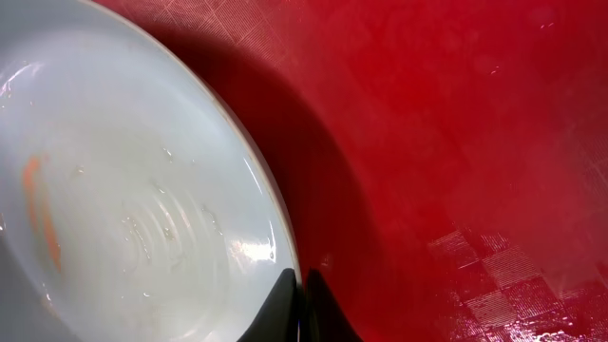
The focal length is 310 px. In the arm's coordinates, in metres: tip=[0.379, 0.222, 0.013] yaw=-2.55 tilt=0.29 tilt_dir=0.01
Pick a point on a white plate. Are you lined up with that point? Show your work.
White plate: at (146, 237)
Spot straight below the gripper: (313, 252)
Error right in the image ≈ -0.067 m
Error up in the image ≈ -0.001 m
Image right, in the arm's axes = (cos(yaw), sin(yaw)) = (cos(-2.55), sin(-2.55)) = (-0.830, -0.558)
Image up, in the arm's axes = (-sin(yaw), cos(yaw)) = (0.558, -0.830)
Move = error right * image right + error up * image up = -0.067 * (-0.830, -0.558) + (-0.001) * (0.558, -0.830) = (0.055, 0.038) m
Goal = tip + move = (0.379, 0.222) + (0.055, 0.038) = (0.434, 0.260) m
Distance to move = sqrt(0.055^2 + 0.038^2) = 0.067 m
Lined up (within 0.02 m)? 0.067 >= 0.02, so no
